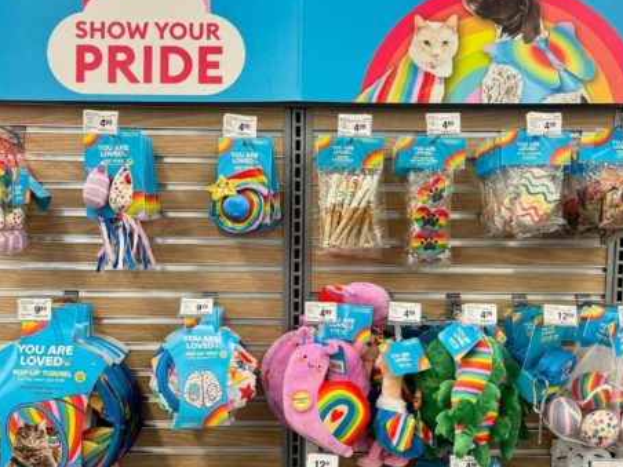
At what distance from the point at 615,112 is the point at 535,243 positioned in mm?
540

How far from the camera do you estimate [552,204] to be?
2.23 metres

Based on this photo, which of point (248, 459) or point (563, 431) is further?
point (248, 459)

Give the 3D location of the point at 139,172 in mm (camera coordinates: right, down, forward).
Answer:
(-559, -198, 2255)

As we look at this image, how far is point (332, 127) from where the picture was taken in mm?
2436

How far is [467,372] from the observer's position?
204cm

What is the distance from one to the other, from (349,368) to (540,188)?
83 centimetres

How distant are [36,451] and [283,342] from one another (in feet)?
2.69

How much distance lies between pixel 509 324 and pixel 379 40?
1.06 metres

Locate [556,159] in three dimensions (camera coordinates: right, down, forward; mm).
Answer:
(776, -236, 2224)

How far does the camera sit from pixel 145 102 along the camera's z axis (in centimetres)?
239

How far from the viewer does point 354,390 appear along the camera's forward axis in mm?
2084

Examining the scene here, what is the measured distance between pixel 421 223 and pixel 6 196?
135 cm

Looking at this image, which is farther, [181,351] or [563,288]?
[563,288]

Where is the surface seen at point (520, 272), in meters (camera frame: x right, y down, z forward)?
(0.75, 0.14, 2.51)

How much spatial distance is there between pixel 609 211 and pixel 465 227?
48 centimetres

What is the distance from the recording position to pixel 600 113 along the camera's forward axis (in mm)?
2488

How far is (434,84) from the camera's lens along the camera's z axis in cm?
236

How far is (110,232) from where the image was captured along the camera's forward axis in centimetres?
227

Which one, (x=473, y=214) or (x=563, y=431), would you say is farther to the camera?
(x=473, y=214)

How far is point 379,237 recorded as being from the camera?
230 centimetres
